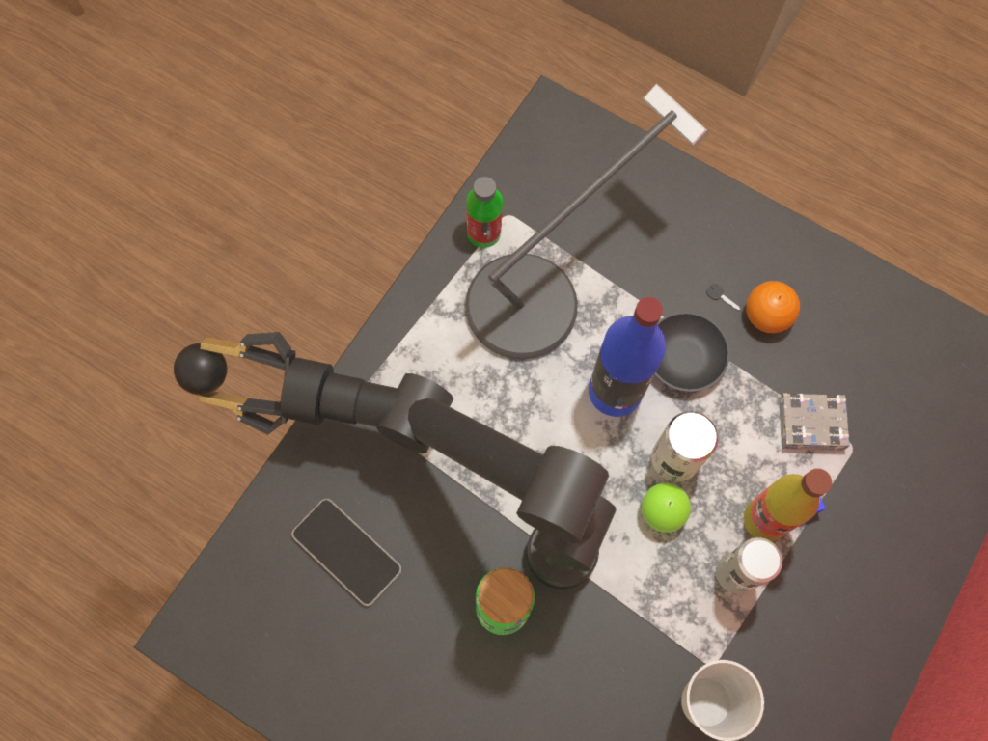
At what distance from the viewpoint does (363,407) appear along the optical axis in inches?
51.76

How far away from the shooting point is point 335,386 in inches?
51.92

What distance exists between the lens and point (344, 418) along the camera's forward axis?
1325 mm

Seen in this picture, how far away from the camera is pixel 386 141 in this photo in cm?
253.5

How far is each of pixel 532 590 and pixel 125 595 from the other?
49.36 inches

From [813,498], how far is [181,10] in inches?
82.95

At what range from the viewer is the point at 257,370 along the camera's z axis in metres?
2.346

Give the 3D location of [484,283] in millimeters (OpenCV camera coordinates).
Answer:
(-13, -123, 1499)

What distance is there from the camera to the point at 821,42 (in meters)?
2.644

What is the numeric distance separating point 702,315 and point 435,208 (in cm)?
113.0

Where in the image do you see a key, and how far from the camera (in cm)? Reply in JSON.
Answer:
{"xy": [719, 293], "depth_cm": 151.8}

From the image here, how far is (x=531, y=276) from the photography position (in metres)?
1.503

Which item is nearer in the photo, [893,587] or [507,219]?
[893,587]

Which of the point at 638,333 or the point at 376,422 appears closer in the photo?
the point at 638,333

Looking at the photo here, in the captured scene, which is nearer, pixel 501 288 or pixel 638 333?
pixel 638 333

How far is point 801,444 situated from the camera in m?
1.424

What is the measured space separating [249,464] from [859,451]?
132.0cm

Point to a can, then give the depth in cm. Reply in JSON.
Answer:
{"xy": [749, 566], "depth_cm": 126.2}

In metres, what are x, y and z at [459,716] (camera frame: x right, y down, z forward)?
(-0.043, 0.434, 1.332)
